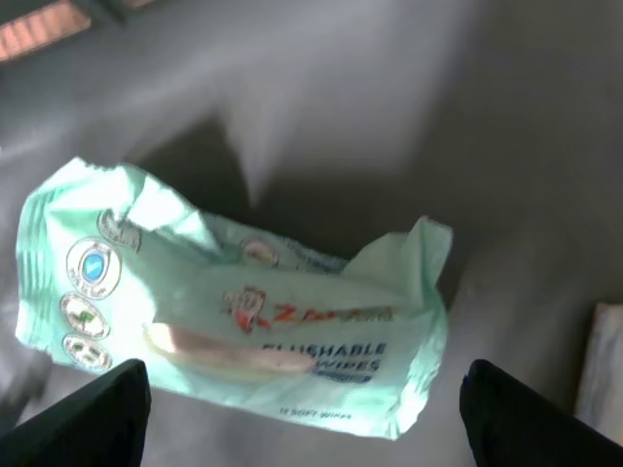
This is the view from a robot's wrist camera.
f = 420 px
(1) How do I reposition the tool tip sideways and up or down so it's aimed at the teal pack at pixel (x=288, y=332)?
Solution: The alignment correction needed for the teal pack in the gripper's own frame is 3 mm left and 4 mm up.
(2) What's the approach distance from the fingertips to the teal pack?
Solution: The along-axis distance from the fingertips to the teal pack works out to 13 mm.
